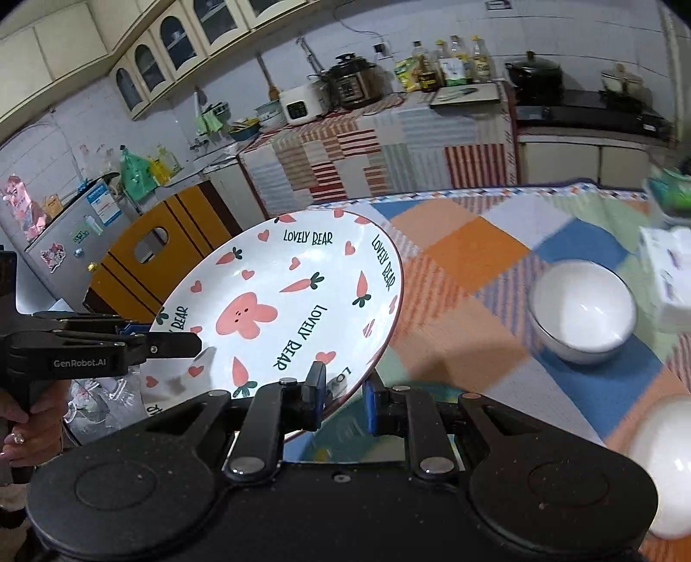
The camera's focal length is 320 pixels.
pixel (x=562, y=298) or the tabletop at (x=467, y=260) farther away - The tabletop at (x=467, y=260).
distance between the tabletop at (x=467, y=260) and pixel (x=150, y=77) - 225.7 cm.
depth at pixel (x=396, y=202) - 61.2 cm.
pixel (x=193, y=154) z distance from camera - 217.8 cm.
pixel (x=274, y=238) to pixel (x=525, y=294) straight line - 30.4 cm.
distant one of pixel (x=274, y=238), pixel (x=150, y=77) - Pixel (x=150, y=77).
